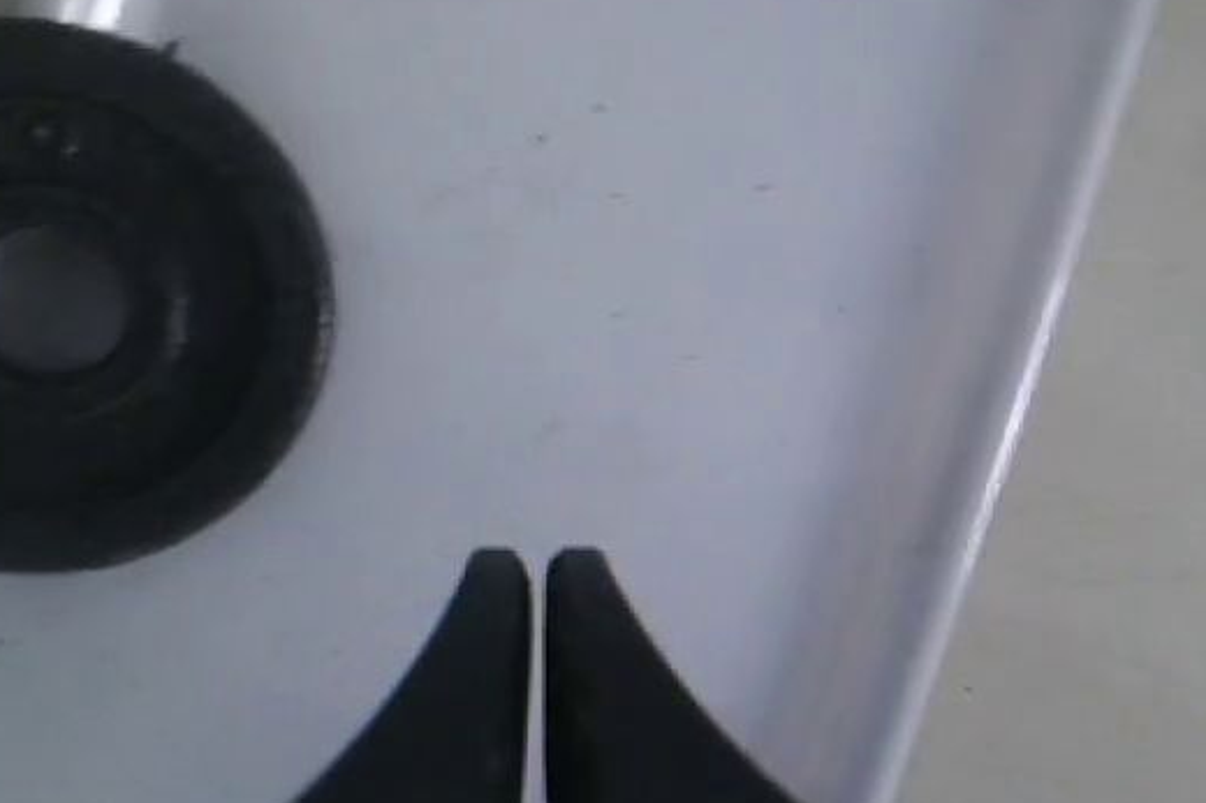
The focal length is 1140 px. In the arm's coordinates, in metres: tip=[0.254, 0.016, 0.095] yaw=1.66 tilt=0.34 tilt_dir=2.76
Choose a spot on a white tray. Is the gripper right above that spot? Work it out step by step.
White tray: pixel (695, 130)
Where the gripper would land: (455, 456)
Offset right in the image ≈ 0.047 m
Offset up in the image ≈ 0.065 m
Image right, in the arm's axes = (cos(yaw), sin(yaw)) = (cos(1.66), sin(1.66)) = (-0.089, 0.996)
Image up, in the arm's axes = (-sin(yaw), cos(yaw)) = (-0.996, -0.089)
Move = offset right × image right + offset up × image up = 0.047 × (-0.089, 0.996) + 0.065 × (-0.996, -0.089) = (-0.069, 0.041) m
Target = tip + move = (0.254, 0.016) + (-0.069, 0.041) = (0.185, 0.057) m
Distance to move = √((-0.069)² + 0.041²) = 0.080 m
Lined up (within 0.02 m)? 0.080 ≥ 0.02, so no
